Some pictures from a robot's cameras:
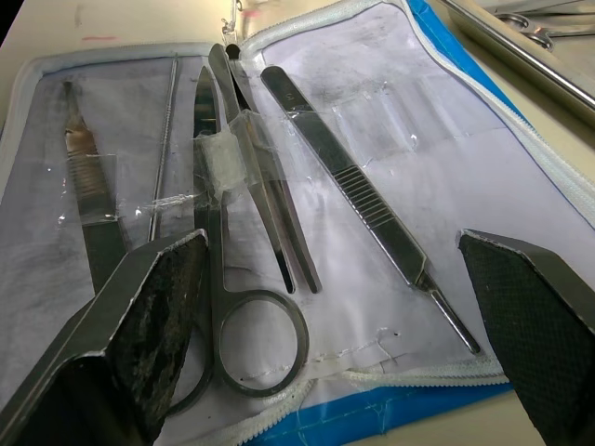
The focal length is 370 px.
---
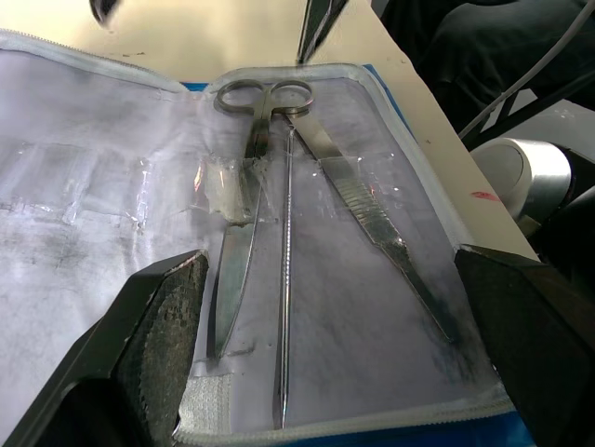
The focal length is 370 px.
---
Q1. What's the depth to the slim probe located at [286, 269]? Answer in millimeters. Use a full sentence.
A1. The distance from the camera to the slim probe located at [286, 269] comes out to 107 mm.

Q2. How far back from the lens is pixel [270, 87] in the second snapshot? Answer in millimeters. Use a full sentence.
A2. Pixel [270, 87] in the second snapshot has a depth from the camera of 169 mm.

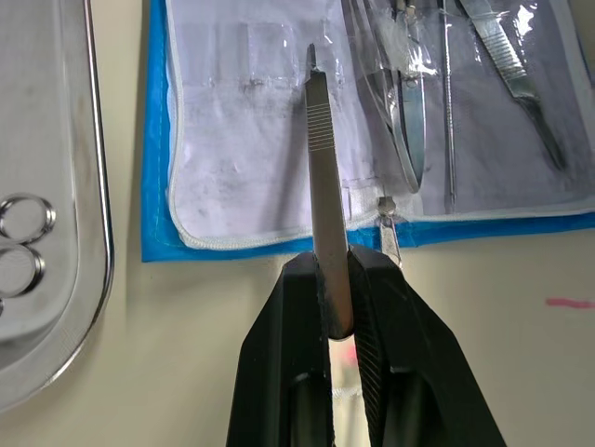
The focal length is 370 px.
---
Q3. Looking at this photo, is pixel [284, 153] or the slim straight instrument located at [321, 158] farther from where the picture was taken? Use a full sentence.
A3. Of pixel [284, 153] and the slim straight instrument located at [321, 158], the camera is farther from pixel [284, 153].

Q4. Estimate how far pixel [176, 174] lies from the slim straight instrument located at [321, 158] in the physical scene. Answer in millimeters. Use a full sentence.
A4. The slim straight instrument located at [321, 158] and pixel [176, 174] are 59 mm apart.

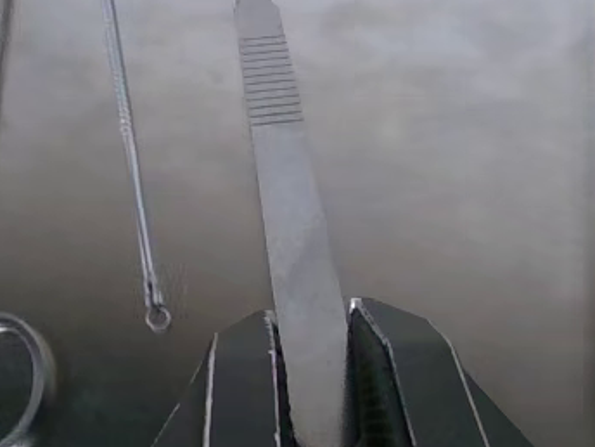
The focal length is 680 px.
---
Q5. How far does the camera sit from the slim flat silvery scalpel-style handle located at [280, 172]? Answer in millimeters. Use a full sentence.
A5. The slim flat silvery scalpel-style handle located at [280, 172] is at a depth of 107 mm.

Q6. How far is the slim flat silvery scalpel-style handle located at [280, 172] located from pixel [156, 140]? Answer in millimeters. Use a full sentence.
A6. The Euclidean distance from the slim flat silvery scalpel-style handle located at [280, 172] to pixel [156, 140] measures 37 mm.

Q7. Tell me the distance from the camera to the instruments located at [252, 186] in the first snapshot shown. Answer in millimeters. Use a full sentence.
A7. The instruments located at [252, 186] in the first snapshot shown sits 111 mm from the camera.

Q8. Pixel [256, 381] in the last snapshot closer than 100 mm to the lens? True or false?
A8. true

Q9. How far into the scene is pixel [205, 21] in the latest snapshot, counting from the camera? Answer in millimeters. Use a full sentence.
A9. The estimated depth of pixel [205, 21] in the latest snapshot from the camera is 147 mm.

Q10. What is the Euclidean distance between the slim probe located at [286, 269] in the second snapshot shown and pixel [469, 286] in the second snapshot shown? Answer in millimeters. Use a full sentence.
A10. Measured in 3D, the distance from the slim probe located at [286, 269] in the second snapshot shown to pixel [469, 286] in the second snapshot shown is 49 mm.

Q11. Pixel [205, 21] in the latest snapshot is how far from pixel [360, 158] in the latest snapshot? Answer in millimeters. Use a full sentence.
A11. The distance from pixel [360, 158] in the latest snapshot to pixel [205, 21] in the latest snapshot is 48 mm.

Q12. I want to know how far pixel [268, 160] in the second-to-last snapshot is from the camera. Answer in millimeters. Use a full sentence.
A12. In camera coordinates, pixel [268, 160] in the second-to-last snapshot has a depth of 147 mm.

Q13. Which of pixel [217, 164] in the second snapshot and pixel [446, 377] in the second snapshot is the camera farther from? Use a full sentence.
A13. Between pixel [217, 164] in the second snapshot and pixel [446, 377] in the second snapshot, the one lying at greater depth is pixel [217, 164] in the second snapshot.

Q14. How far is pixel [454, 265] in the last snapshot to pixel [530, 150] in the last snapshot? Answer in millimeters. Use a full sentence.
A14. The distance from pixel [454, 265] in the last snapshot to pixel [530, 150] in the last snapshot is 28 mm.

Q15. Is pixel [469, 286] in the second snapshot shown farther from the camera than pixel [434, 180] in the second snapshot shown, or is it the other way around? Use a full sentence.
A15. Looking at pixel [469, 286] in the second snapshot shown and pixel [434, 180] in the second snapshot shown, the one further back is pixel [434, 180] in the second snapshot shown.

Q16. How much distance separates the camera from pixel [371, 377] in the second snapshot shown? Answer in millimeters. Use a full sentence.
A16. Relative to the camera, pixel [371, 377] in the second snapshot shown sits at a depth of 87 mm.

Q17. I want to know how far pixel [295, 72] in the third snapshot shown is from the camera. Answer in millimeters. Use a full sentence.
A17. The distance from the camera to pixel [295, 72] in the third snapshot shown is 151 mm.

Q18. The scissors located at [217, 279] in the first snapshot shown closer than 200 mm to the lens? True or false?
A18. true

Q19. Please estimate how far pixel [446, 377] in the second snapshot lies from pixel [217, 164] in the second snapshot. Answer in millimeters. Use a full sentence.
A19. A straight line from pixel [446, 377] in the second snapshot to pixel [217, 164] in the second snapshot would be 97 mm long.

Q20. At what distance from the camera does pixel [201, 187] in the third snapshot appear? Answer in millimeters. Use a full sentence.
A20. The range from the camera to pixel [201, 187] in the third snapshot is 144 mm.

